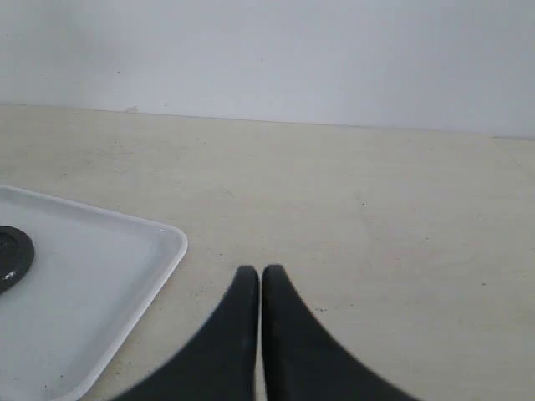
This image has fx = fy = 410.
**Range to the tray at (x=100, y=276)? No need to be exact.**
Roughly 37 centimetres.

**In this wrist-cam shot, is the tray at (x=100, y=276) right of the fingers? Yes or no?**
no

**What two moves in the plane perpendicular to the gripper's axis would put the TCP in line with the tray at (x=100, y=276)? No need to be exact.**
Left: 14 centimetres, down: 13 centimetres.

